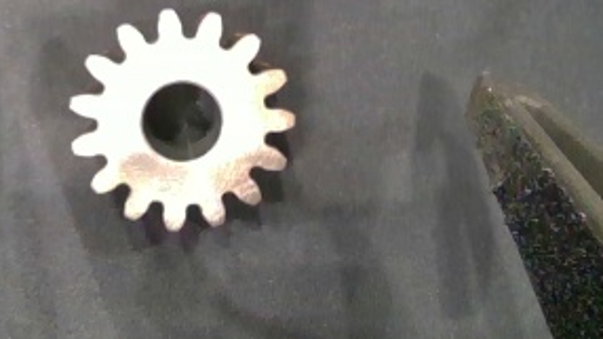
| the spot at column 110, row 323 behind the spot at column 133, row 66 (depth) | 28 mm |
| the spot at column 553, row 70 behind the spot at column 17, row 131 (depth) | 22 mm |
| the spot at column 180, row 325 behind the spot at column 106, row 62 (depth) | 31 mm |
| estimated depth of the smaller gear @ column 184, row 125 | 153 mm |
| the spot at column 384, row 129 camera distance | 164 mm |
